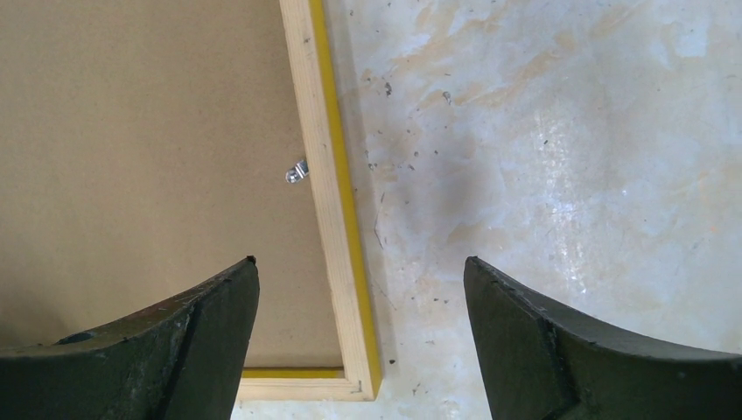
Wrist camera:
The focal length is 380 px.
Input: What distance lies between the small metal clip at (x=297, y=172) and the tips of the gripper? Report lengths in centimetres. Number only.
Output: 8
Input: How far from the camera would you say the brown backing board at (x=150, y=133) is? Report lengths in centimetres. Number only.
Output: 23
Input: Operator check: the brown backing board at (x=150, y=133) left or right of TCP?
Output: left
